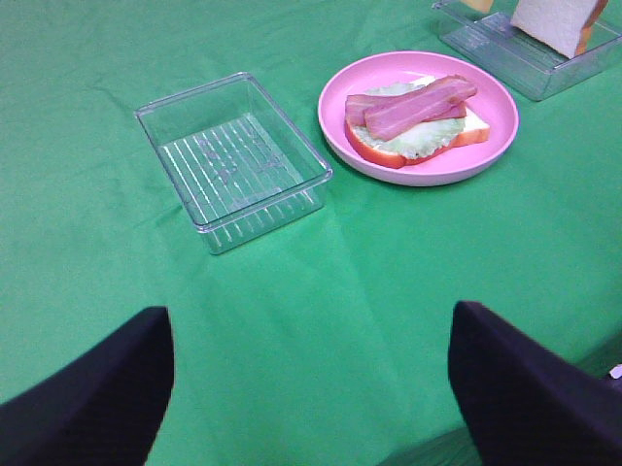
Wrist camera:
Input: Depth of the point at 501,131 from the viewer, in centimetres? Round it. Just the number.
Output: 51
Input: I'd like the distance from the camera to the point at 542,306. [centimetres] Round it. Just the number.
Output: 39
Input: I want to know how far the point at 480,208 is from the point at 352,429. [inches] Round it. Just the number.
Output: 10
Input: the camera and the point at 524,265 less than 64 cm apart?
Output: yes
